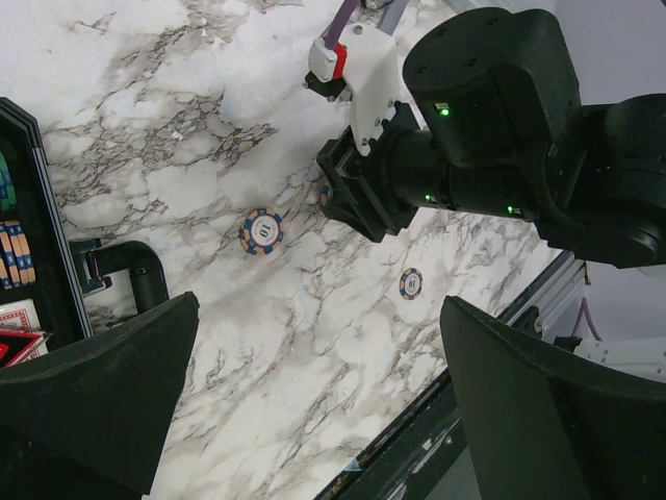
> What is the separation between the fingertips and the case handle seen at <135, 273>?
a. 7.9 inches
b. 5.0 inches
a
